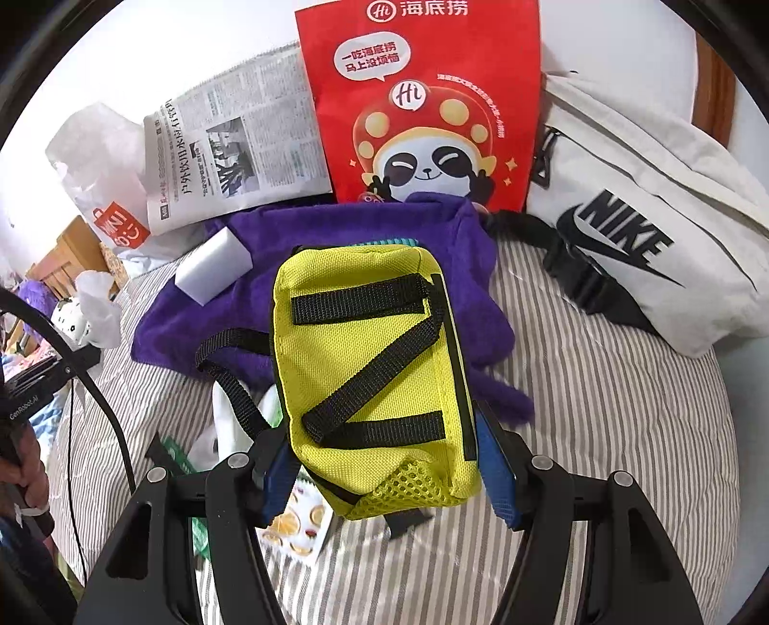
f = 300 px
The yellow pouch at (366,356) appears at a camera distance of 106 millimetres.
The real-world distance between the yellow pouch at (366,356) and the green packet at (201,530) is approximately 195 millimetres.
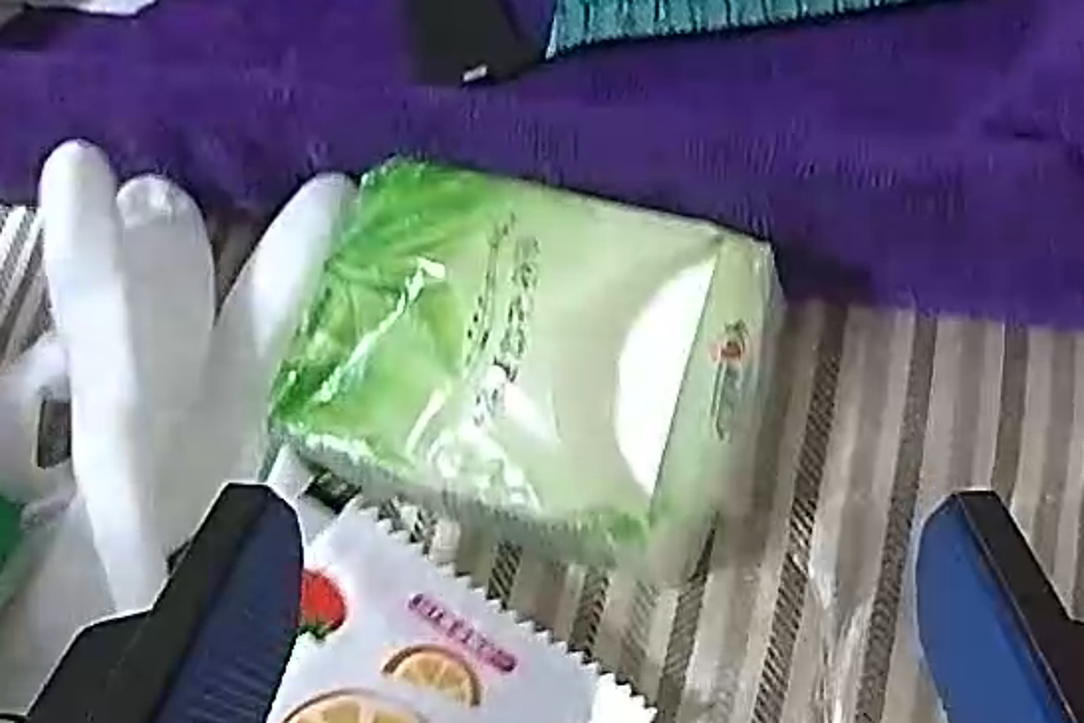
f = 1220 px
The green tissue pack at (513,356) appears at a camera distance of 187 millimetres.
The real-world distance between the green tissue pack at (513,356) and the purple towel at (965,159) is approximately 76 millimetres.
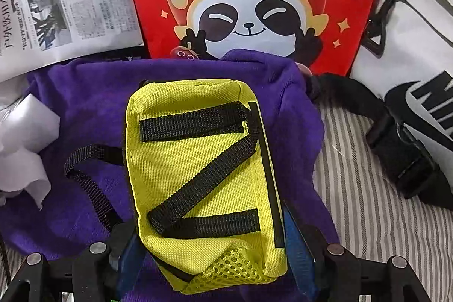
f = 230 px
The purple towel at (90,93) appears at a camera distance of 244 millimetres.
The real-world distance between the purple towel at (90,93) and the yellow pouch at (198,158) is approximately 210 millimetres.
